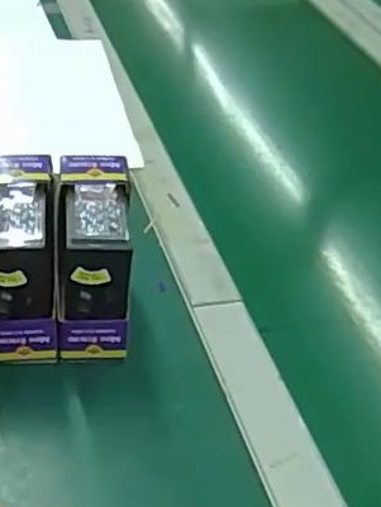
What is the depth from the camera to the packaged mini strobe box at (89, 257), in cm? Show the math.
Opposite edges: (93, 155), (93, 360)
Real size across the view ≈ 13.8 cm
Size in the image = 360 − 155 = 205 px
Focal length ≈ 750 px
Distance from the camera = focal length × real size ÷ size in the image = 750 × 13.8 ÷ 205 = 50.5 cm
